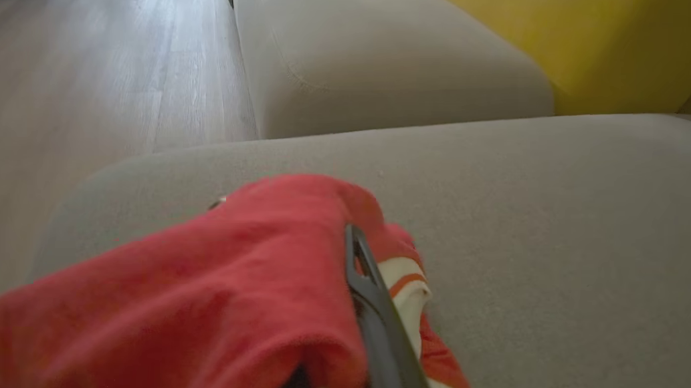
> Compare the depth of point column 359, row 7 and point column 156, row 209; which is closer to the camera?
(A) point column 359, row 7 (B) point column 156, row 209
(B) point column 156, row 209
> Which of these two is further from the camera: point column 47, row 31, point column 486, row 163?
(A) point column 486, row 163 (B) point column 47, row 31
(B) point column 47, row 31
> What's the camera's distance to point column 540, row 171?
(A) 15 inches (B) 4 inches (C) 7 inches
(A) 15 inches
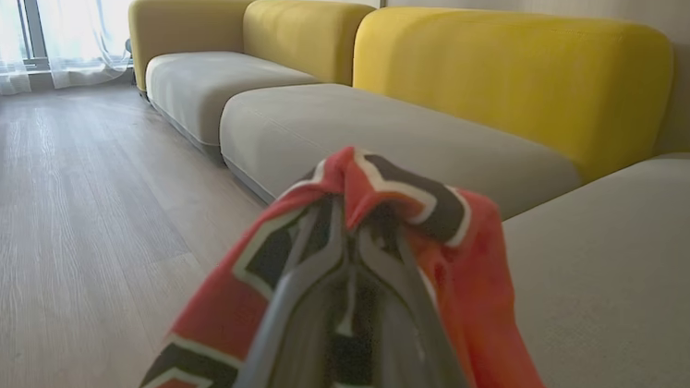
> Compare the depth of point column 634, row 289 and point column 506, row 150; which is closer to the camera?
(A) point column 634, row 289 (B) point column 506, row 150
(A) point column 634, row 289
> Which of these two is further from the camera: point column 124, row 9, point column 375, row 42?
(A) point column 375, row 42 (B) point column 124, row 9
(B) point column 124, row 9
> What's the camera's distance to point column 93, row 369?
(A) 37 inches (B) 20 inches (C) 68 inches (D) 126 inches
(A) 37 inches
